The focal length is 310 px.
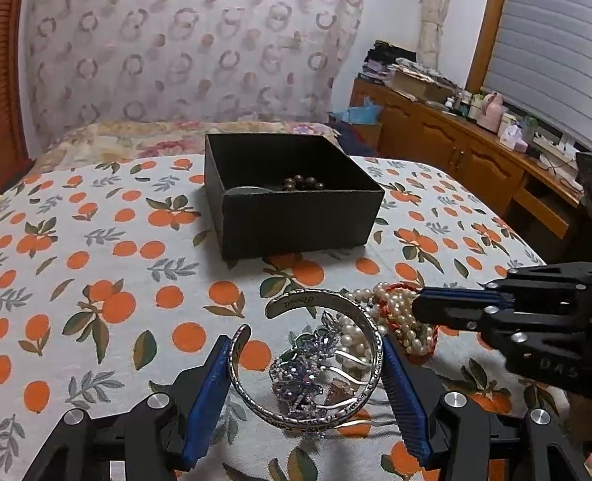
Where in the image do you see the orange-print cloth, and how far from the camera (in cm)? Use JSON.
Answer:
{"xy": [60, 274], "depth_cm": 18.4}

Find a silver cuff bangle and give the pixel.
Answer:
[308,415]

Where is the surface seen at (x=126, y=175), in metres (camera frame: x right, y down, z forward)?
(-0.197, -0.079, 0.313)

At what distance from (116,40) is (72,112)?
56.1 cm

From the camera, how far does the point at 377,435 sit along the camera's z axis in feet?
0.447

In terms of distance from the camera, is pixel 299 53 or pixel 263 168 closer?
pixel 263 168

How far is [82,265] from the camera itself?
196 millimetres

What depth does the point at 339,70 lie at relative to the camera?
80.81 inches

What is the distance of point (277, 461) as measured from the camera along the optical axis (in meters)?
0.120

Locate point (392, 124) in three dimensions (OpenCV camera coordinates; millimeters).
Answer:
(628, -774, 1850)

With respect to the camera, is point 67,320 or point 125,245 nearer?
point 67,320

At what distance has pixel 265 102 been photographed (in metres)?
2.053

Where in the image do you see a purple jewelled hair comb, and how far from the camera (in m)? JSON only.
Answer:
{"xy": [303, 373], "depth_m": 0.149}

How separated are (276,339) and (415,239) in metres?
0.189

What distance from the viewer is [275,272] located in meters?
0.227

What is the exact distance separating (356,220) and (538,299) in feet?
0.499

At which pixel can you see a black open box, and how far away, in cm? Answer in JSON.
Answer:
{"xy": [293, 219], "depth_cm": 22.3}

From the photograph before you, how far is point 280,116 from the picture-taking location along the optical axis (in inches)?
84.76

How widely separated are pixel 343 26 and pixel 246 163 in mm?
2165

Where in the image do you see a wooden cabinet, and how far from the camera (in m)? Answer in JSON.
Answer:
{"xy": [452, 150], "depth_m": 1.438}

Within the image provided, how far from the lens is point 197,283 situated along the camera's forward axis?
20.4 cm

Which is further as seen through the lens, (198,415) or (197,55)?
(197,55)
